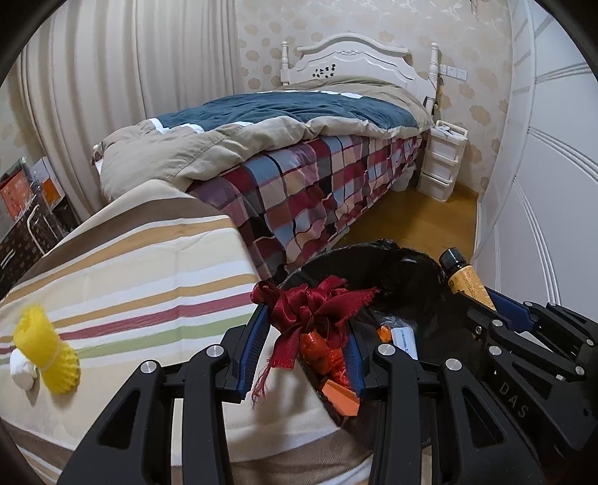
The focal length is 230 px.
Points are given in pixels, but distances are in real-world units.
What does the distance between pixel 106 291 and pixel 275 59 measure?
2.676m

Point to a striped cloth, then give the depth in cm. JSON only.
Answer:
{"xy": [150, 269], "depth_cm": 19.5}

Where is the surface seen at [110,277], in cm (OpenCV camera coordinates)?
(-20.8, 2.9, 18.7)

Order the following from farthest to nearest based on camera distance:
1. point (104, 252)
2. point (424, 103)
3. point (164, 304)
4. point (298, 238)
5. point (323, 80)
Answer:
point (323, 80) → point (424, 103) → point (298, 238) → point (104, 252) → point (164, 304)

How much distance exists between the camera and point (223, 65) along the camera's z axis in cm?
158.5

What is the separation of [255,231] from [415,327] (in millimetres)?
358

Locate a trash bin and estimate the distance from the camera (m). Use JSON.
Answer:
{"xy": [411, 276], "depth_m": 0.312}

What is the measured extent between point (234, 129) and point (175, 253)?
29.0 cm

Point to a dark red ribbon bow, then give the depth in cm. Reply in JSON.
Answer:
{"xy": [314, 306], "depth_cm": 11.3}

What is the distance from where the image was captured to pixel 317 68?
67.19 inches

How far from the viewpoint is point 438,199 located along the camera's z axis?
1.488m

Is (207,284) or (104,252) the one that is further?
(104,252)

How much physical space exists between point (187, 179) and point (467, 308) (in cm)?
39.7

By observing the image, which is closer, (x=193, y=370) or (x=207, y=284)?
(x=193, y=370)

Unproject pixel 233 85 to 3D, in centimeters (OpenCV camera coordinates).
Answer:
(-68.5, -167.7, 181.5)

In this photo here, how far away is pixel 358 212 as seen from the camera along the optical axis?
89.5cm

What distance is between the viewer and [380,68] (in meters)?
1.377

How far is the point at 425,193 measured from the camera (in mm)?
1544

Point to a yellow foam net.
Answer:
(49,351)

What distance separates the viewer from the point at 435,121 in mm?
1398

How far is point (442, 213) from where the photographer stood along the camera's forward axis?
4.512ft
